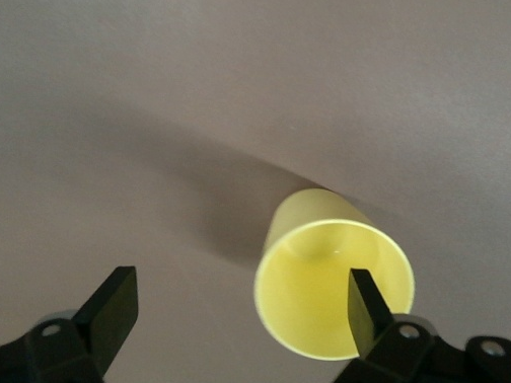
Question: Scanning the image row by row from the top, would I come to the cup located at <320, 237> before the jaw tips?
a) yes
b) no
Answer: a

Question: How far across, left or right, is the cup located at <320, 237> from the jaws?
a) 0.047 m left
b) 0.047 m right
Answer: b

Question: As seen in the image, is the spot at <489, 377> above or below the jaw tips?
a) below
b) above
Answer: a

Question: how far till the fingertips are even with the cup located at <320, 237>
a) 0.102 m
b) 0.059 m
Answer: a

